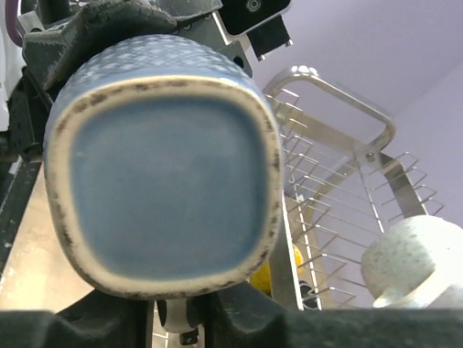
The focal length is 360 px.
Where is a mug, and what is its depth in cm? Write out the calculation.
Pixel: (163, 156)
Opposite edges: (44, 167), (282, 167)
Size in pixels = 282 - 44 = 238 px
Physical size ≈ 4.8 cm
Distance from the camera = focal length × physical size / size in pixels = 360 × 4.8 / 238 = 7.3 cm
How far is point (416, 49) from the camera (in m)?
0.710
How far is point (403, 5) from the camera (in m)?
0.645
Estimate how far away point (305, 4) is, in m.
0.647
